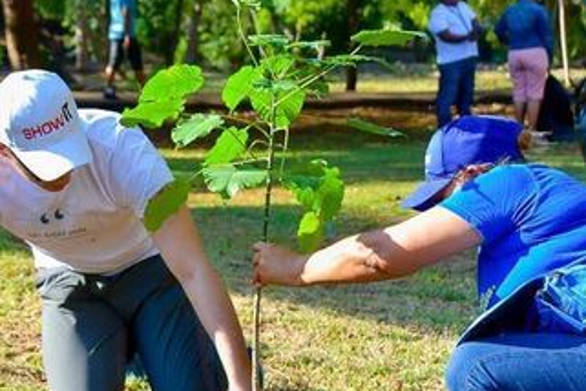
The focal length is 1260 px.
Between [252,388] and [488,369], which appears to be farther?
[252,388]

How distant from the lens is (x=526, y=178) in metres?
2.80

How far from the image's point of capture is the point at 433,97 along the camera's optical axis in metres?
19.3

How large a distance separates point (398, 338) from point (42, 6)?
31093mm

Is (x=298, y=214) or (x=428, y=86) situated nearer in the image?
(x=298, y=214)

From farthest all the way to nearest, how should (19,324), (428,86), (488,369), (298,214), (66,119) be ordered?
(428,86) → (298,214) → (19,324) → (66,119) → (488,369)

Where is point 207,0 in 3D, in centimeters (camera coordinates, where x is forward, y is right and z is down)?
(3313, -226, -512)

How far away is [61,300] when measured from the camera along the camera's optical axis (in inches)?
160

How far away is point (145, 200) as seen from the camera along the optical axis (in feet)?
11.6

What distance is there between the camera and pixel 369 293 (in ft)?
19.6

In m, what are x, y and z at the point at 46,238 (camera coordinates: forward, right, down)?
(3.81, -0.75, 0.13)

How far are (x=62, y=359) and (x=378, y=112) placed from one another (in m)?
13.8

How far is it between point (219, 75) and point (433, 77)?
5759 millimetres

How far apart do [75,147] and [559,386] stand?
1373 mm

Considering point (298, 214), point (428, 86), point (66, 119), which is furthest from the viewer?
point (428, 86)

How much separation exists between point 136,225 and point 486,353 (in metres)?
1.52

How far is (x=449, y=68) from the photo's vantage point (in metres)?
12.6

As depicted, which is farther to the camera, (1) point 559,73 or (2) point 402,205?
(1) point 559,73

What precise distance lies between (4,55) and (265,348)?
32.5 m

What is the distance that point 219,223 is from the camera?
7.91 metres

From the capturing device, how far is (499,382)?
274 centimetres

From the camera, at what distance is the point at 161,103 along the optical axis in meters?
2.97

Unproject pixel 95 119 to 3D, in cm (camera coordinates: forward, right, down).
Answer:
(366, -58, -22)
